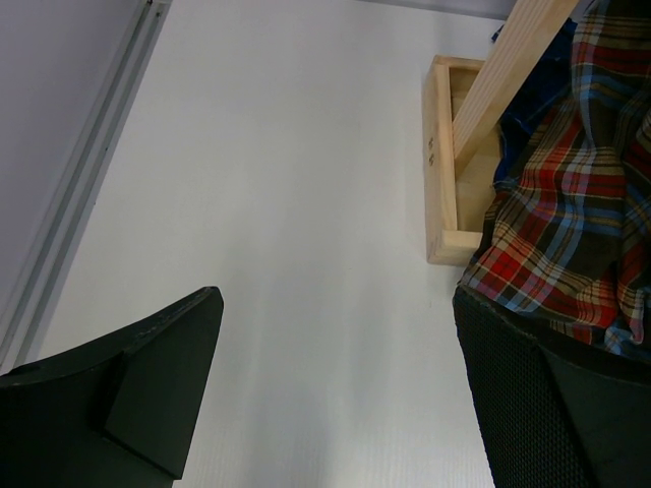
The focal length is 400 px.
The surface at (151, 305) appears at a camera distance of 0.372 m.
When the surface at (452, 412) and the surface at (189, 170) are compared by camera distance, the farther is the surface at (189, 170).
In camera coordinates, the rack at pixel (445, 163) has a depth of 0.391 m.
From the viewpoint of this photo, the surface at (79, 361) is 0.080 m away.
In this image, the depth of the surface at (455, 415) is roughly 0.351 m.
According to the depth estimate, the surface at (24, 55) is 0.387 m from the camera.
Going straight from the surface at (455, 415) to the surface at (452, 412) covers 0.004 m.
